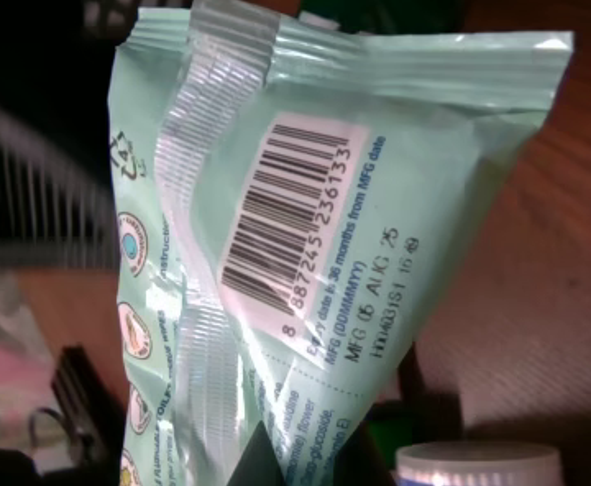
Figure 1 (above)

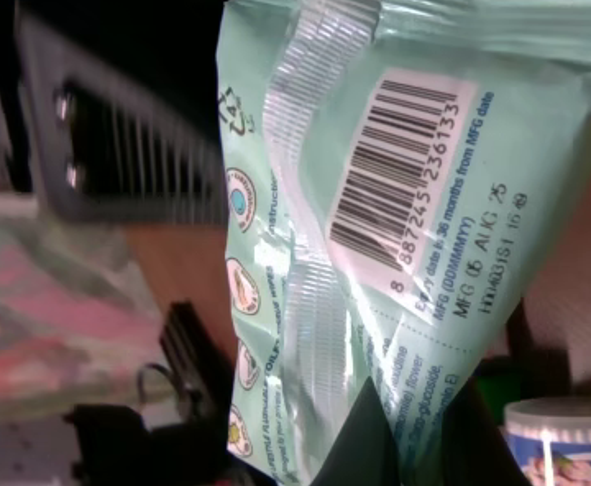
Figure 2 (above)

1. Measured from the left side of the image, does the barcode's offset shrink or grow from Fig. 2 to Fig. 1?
Shrink.
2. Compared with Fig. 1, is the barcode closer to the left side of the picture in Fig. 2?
No.
